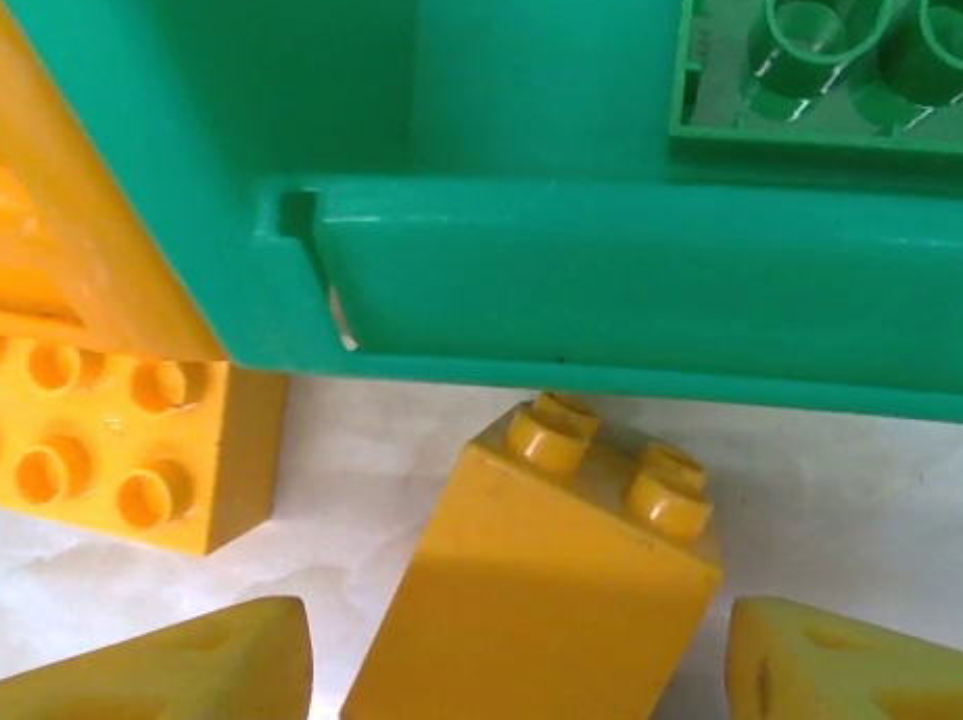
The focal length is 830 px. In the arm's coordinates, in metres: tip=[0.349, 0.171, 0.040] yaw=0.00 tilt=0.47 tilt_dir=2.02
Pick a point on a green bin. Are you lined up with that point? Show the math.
Green bin: at (535, 69)
Going straight down, the gripper lands at: (519, 638)
Error right in the image ≈ -0.003 m
Error up in the image ≈ 0.071 m
Image right, in the arm's axes = (cos(yaw), sin(yaw)) = (cos(0.00), sin(0.00)) = (1.000, 0.000)
Image up, in the arm's axes = (-sin(yaw), cos(yaw)) = (0.000, 1.000)
Move = error right × image right + error up × image up = -0.003 × (1.000, 0.000) + 0.071 × (0.000, 1.000) = (-0.003, 0.071) m
Goal = tip + move = (0.349, 0.171) + (-0.003, 0.071) = (0.346, 0.242) m
Distance to move = √((-0.003)² + 0.071²) = 0.071 m
Lined up (within 0.02 m)? 0.071 ≥ 0.02, so no
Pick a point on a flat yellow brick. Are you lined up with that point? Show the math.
Flat yellow brick: at (74, 424)
Going straight down, the gripper lands at: (519, 638)
Error right in the image ≈ -0.066 m
Error up in the image ≈ 0.021 m
Image right, in the arm's axes = (cos(yaw), sin(yaw)) = (cos(0.00), sin(0.00)) = (1.000, 0.000)
Image up, in the arm's axes = (-sin(yaw), cos(yaw)) = (0.000, 1.000)
Move = error right × image right + error up × image up = -0.066 × (1.000, 0.000) + 0.021 × (0.000, 1.000) = (-0.066, 0.021) m
Goal = tip + move = (0.349, 0.171) + (-0.066, 0.021) = (0.283, 0.192) m
Distance to move = √((-0.066)² + 0.021²) = 0.069 m
Lined up (within 0.02 m)? 0.069 ≥ 0.02, so no
